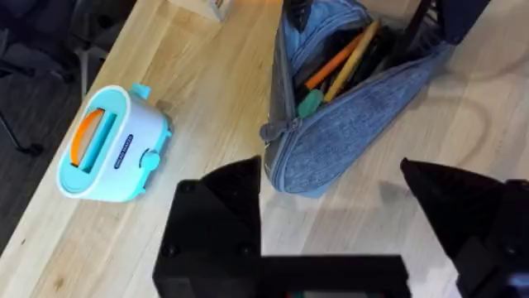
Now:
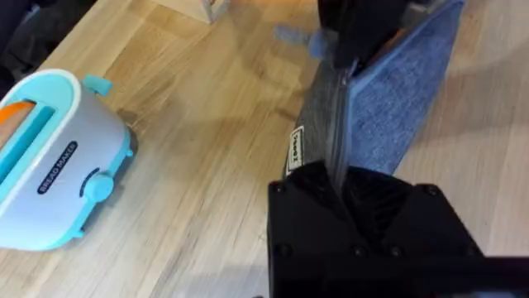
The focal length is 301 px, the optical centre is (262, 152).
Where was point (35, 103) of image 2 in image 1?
[104, 110]
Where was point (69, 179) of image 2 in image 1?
[131, 157]
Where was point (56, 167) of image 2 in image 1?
[122, 152]
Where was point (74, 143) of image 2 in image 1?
[131, 135]
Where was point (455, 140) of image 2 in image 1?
[409, 114]
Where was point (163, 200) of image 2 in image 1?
[193, 167]
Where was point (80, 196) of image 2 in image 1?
[139, 167]
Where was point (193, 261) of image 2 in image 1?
hidden
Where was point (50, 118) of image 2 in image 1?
[115, 120]
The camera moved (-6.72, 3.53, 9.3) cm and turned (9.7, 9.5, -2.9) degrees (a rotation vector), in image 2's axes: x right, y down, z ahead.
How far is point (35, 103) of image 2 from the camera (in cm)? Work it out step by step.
In image 1: (104, 110)
Lens distortion: small
Without the rotation = (104, 110) rotated by (-9.7, -9.5, 2.9) degrees = (37, 150)
Shift in y = 150 − 103 = 47 px
Pixels from centre = 150 − 152 = -2 px
Depth = (focal length × move down − pixels from centre × move ahead) ÷ shift = (301 × 3.53 − (-2) × 9.3) ÷ 47 = (1062.53 − (-18.6)) ÷ 47 = 1081.13 ÷ 47 = 23.0 cm
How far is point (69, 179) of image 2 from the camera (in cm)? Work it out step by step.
In image 1: (131, 157)
Lens distortion: small
Without the rotation = (131, 157) rotated by (-9.7, -9.5, 2.9) degrees = (62, 203)
Shift in y = 203 − 179 = 24 px
Pixels from centre = 203 − 152 = 51 px
Depth = (focal length × move down − pixels from centre × move ahead) ÷ shift = (301 × 3.53 − 51 × 9.3) ÷ 24 = (1062.53 − 474.3) ÷ 24 = 588.23 ÷ 24 = 24.5 cm
